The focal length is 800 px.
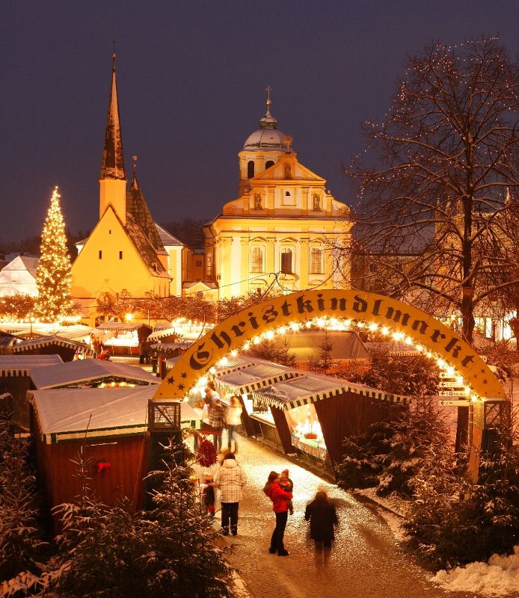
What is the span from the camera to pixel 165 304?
53.8 metres

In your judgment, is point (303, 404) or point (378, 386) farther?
point (378, 386)

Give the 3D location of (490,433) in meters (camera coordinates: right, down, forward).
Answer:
(3.26, 1.89, 11.32)

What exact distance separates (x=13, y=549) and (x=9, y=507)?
637 millimetres

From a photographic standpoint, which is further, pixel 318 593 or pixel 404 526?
pixel 404 526

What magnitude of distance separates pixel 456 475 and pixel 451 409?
1068 cm

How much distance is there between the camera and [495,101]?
45.8ft

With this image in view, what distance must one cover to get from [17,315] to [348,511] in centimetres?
4748

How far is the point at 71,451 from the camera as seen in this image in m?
10.9

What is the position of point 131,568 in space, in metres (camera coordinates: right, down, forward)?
(-1.20, 2.54, 7.59)

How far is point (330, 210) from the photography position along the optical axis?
66.0 m

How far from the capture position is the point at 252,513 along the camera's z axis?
12586mm

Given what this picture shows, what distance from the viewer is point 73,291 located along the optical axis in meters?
63.8

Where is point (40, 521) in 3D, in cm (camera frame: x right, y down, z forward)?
(-297, 301, 1088)

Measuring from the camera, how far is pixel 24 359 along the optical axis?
21156 mm

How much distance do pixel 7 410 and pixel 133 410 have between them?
481 cm

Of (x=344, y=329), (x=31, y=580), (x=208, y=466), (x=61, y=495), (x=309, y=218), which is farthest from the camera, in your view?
(x=309, y=218)

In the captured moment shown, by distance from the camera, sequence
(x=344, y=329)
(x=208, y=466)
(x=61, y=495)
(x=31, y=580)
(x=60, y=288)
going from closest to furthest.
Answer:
(x=31, y=580) → (x=61, y=495) → (x=208, y=466) → (x=344, y=329) → (x=60, y=288)

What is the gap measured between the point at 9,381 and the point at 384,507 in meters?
10.5

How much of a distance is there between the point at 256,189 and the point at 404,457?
5362 centimetres

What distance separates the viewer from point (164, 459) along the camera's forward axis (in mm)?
10688

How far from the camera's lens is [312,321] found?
1168 centimetres

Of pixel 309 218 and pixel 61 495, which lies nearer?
pixel 61 495
